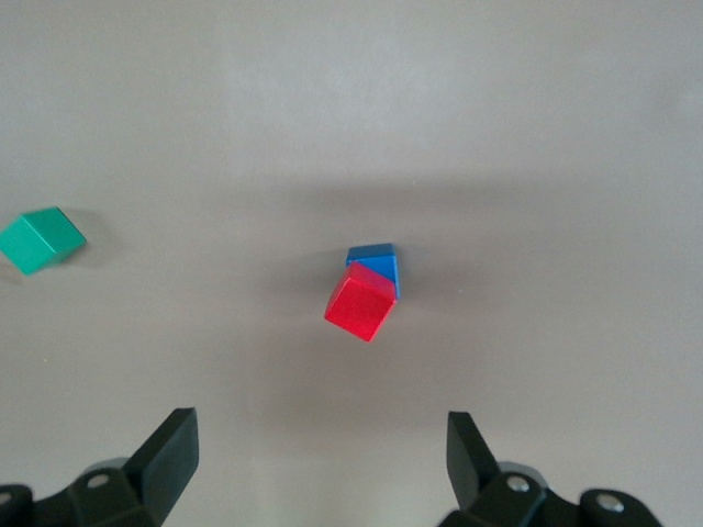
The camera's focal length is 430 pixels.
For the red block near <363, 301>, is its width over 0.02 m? Yes
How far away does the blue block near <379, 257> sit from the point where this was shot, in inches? 16.7 in
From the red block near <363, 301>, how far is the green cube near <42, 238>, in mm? 335 mm
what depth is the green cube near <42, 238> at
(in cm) 43.0 cm
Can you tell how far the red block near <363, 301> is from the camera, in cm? 38.7 cm
